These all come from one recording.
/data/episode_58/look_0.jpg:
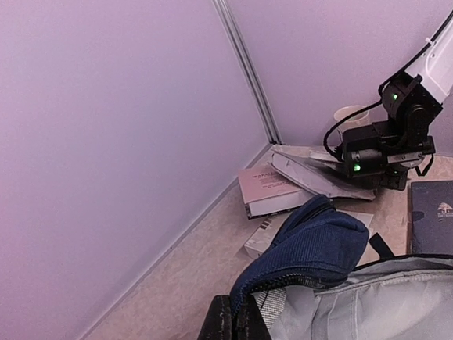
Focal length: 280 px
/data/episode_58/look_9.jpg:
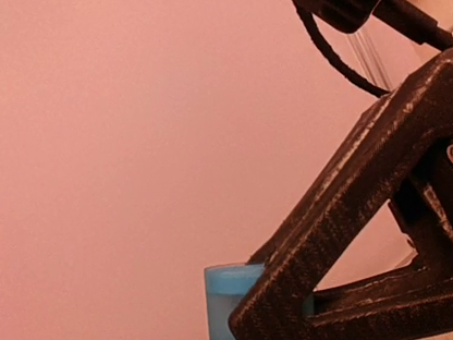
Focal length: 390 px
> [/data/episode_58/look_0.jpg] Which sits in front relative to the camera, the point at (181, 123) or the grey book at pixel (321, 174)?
the grey book at pixel (321, 174)
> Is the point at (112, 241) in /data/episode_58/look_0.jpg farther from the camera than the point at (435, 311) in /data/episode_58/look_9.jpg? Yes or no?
yes
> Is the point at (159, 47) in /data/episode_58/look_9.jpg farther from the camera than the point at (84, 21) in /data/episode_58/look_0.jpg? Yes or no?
yes
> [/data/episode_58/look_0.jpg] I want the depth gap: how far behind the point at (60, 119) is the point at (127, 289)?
14.1 cm
